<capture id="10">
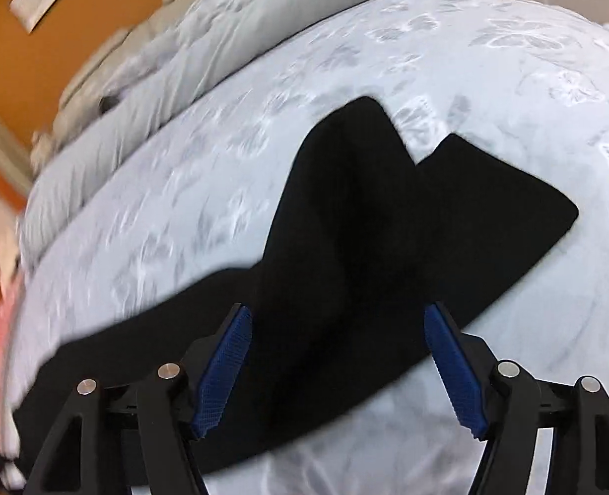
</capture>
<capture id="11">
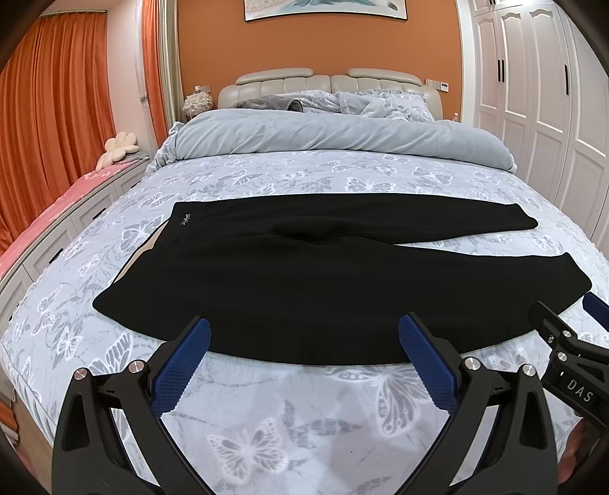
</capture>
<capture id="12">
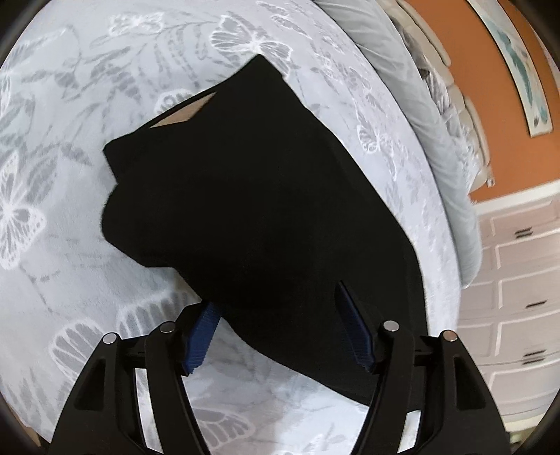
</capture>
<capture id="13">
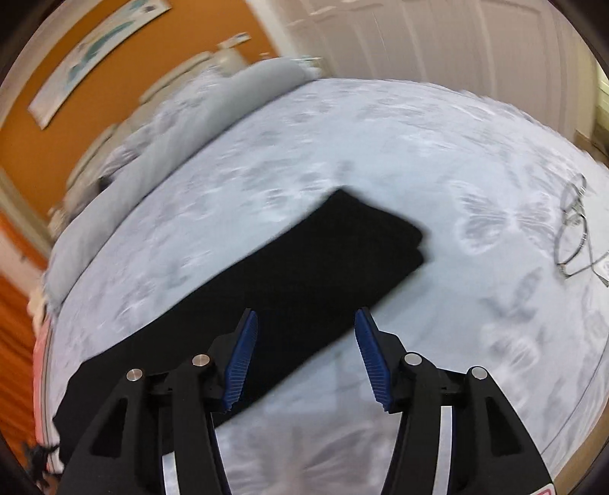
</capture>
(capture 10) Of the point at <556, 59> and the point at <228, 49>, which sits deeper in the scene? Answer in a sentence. The point at <228, 49> lies farther out.
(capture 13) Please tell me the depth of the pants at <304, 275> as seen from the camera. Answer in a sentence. The camera is 211 mm from the pants at <304, 275>.
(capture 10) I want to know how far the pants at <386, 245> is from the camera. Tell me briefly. Looks like 174 mm.
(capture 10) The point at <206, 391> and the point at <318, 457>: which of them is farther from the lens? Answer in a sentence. I'd go with the point at <318, 457>.
